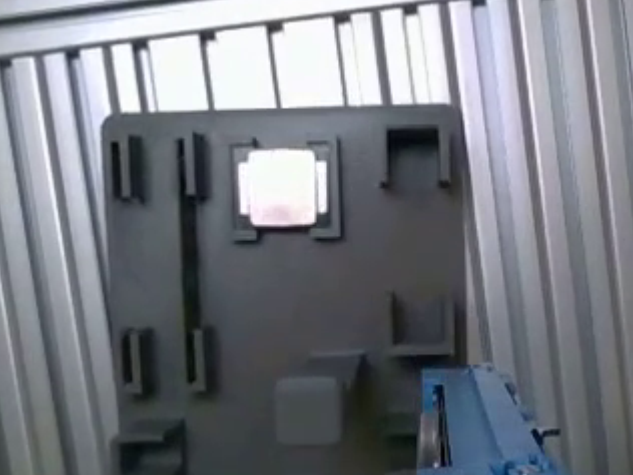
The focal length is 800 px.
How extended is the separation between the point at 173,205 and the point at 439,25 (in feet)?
0.609

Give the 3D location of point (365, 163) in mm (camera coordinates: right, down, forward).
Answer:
(29, -42, 464)

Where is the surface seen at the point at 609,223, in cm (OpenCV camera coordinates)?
(17.3, -0.9, 45.5)

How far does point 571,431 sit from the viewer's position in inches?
17.67

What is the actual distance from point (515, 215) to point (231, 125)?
0.173 metres

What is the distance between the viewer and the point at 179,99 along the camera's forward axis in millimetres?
485

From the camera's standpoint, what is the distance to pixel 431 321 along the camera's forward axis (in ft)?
1.476

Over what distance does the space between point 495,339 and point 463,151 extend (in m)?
0.112

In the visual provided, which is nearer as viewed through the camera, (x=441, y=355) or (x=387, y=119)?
(x=441, y=355)

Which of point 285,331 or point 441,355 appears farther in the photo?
point 285,331

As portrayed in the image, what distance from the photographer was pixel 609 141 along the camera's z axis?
456 mm

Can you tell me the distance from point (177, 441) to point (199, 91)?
0.204 m

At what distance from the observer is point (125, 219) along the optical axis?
18.53 inches

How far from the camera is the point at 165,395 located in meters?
0.464

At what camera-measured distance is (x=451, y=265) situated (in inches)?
17.84

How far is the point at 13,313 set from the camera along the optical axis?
0.488 meters

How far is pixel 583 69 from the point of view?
0.460m

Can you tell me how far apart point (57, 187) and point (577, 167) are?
12.02 inches

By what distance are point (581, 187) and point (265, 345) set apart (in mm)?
207

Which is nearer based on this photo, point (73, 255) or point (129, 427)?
point (129, 427)

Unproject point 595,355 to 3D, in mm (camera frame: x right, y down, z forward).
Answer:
(165, 69, 449)
